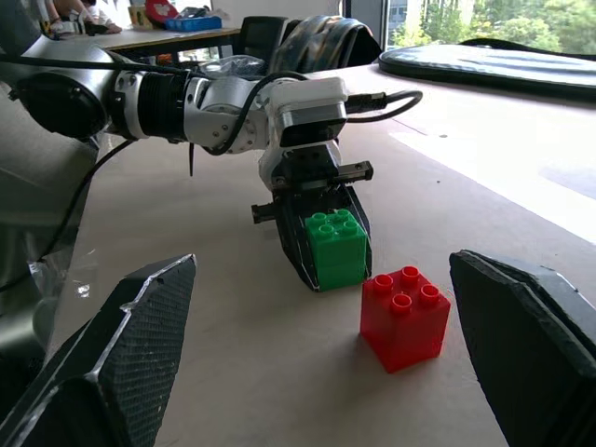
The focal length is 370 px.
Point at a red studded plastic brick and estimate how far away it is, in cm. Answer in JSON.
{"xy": [404, 314], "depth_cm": 16.6}
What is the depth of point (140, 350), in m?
0.068
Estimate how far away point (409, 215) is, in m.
0.295
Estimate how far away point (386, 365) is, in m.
0.182
